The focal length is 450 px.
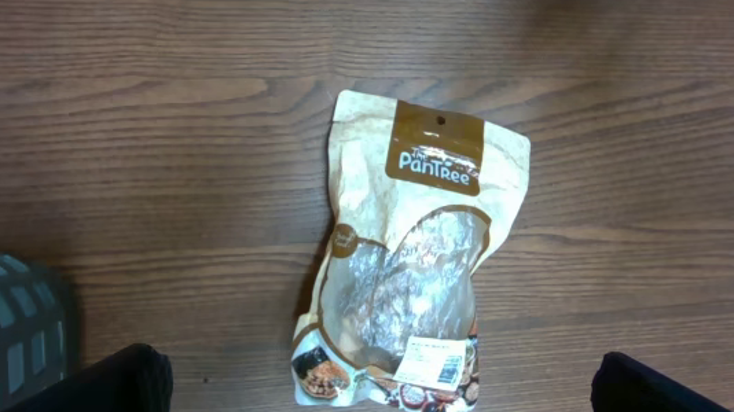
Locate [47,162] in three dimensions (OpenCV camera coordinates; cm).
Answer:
(-22.1, -3.0, 31.3)

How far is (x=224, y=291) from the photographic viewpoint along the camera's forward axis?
0.328m

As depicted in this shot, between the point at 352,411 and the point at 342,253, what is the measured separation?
5.13 inches

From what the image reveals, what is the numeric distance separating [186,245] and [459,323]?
0.670 feet

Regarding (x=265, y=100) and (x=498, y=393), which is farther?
(x=498, y=393)

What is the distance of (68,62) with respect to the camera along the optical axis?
31.4cm

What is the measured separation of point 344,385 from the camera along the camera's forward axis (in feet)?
0.990

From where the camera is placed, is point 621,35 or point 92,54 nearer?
point 92,54

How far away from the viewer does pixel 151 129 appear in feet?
1.054

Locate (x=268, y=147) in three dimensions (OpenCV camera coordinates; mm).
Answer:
(-72, -43, 332)

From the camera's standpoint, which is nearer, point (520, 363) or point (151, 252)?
point (151, 252)

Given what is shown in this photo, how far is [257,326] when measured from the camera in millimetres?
331

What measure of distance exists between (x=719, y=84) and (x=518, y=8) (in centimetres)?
19.4

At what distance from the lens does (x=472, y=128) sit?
1.080 feet

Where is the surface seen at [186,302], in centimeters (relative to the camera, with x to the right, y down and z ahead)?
(-13.1, 7.0, 32.5)

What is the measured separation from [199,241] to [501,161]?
0.745 ft

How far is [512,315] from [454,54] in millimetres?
213

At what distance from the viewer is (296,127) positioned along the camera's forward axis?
1.096 ft

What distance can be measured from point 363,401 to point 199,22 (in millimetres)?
307

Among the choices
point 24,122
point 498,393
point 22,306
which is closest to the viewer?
point 22,306

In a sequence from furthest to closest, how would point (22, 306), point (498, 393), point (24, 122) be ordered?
point (498, 393) > point (24, 122) > point (22, 306)

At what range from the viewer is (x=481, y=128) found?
33.2 centimetres

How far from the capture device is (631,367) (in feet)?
0.269
